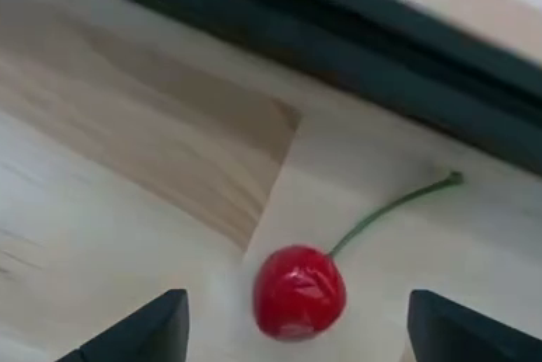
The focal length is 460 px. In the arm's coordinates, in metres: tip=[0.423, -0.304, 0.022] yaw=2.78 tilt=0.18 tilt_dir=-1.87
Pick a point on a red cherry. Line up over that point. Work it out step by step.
Red cherry: at (300, 286)
Spot straight below the gripper: (309, 300)
Error right in the image ≈ -0.002 m
Error up in the image ≈ 0.003 m
Image right, in the arm's axes = (cos(yaw), sin(yaw)) = (cos(2.78), sin(2.78)) = (-0.935, 0.354)
Image up, in the arm's axes = (-sin(yaw), cos(yaw)) = (-0.354, -0.935)
Move = error right × image right + error up × image up = -0.002 × (-0.935, 0.354) + 0.003 × (-0.354, -0.935) = (0.001, -0.004) m
New position = tip + move = (0.423, -0.304) + (0.001, -0.004) = (0.424, -0.308) m
Length of the move = √(0.001² + (-0.004)²) = 0.004 m
Lined up already (within 0.02 m)? 0.004 < 0.02, so yes
